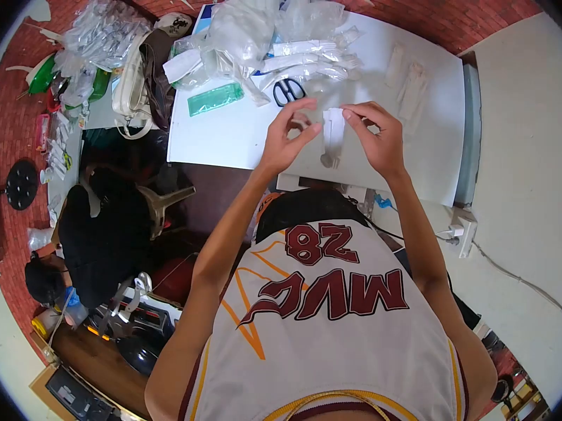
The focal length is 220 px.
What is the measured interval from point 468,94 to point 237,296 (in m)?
0.917

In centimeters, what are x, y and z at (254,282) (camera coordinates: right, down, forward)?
(-3.8, 10.2, 29.4)

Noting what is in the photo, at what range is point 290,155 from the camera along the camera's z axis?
359 millimetres

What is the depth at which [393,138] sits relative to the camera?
0.922 ft

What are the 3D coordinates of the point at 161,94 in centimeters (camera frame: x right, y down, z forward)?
(-39.1, -37.9, 55.2)

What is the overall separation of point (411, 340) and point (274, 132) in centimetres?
36.4

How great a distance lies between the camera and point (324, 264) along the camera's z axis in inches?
11.89

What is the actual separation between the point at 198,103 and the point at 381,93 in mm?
523

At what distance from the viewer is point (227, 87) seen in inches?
20.45

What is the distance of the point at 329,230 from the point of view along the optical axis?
0.385 m

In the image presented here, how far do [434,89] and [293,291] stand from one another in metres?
0.732

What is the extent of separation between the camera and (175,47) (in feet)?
1.459

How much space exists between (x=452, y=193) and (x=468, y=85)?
16.69 inches

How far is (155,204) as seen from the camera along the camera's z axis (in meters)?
1.031

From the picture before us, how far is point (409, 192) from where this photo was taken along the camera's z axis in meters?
0.315

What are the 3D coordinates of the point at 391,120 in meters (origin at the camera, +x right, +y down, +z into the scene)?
(0.172, -0.141, 0.286)

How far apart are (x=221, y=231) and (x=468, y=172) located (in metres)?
0.800

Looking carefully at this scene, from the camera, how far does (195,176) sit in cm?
141.6
